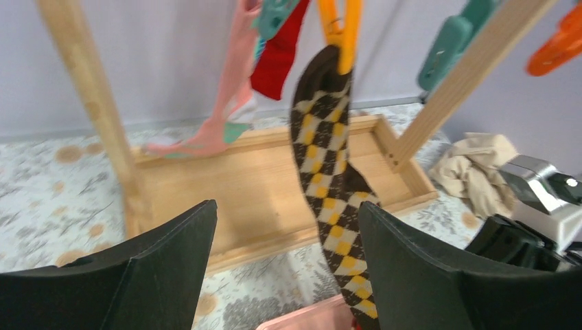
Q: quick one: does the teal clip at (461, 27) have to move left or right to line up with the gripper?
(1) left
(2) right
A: (1) left
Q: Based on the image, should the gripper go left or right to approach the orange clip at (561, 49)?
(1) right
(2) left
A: (1) right
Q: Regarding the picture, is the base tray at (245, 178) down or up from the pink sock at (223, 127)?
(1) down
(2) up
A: (1) down
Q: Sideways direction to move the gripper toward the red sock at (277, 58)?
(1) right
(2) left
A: (2) left
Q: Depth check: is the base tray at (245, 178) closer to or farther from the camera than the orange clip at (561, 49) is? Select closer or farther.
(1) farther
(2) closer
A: (1) farther
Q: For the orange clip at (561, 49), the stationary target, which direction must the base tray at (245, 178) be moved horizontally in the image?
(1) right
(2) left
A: (1) right
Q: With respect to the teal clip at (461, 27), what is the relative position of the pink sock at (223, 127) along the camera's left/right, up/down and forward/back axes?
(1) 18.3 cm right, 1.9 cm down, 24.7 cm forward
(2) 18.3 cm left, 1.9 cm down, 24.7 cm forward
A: (2) 18.3 cm left, 1.9 cm down, 24.7 cm forward
